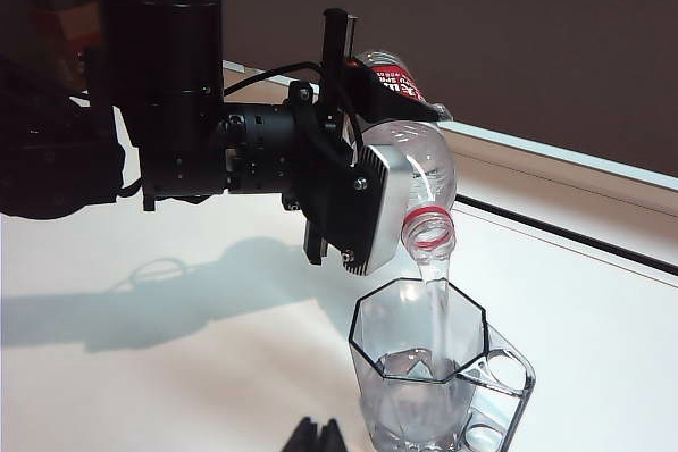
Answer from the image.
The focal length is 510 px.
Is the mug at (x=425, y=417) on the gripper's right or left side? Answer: right
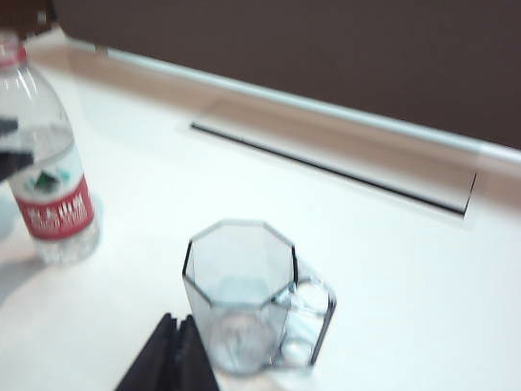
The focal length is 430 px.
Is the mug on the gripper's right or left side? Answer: right
